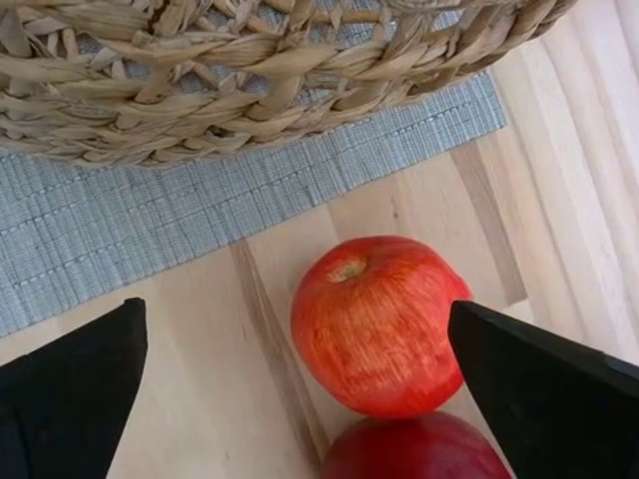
Report the horizontal and vertical correction that brings the gripper in line with the basket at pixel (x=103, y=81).
left: 4.5 cm, then up: 5.5 cm
What is the depth gap between the gripper fingertips and the red apple at pixel (x=378, y=292), along the approach direction only?
roughly 4.3 cm
Horizontally speaking, is the red apple at pixel (x=378, y=292) right of the tool tip?
yes
